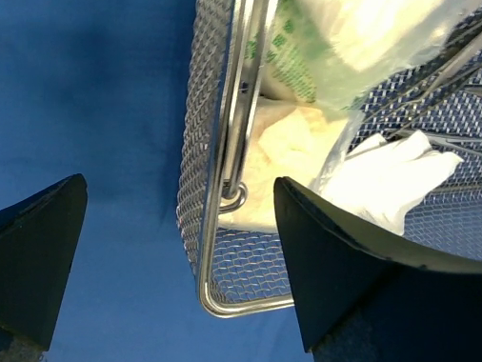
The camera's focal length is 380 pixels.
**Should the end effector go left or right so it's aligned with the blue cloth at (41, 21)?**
Should be left.

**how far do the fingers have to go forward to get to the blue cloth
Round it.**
6 cm forward.

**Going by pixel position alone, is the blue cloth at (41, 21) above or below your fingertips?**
In the camera image, the blue cloth at (41, 21) is above the fingertips.

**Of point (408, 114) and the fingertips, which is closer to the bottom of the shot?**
The fingertips are closer to the bottom edge than point (408, 114).

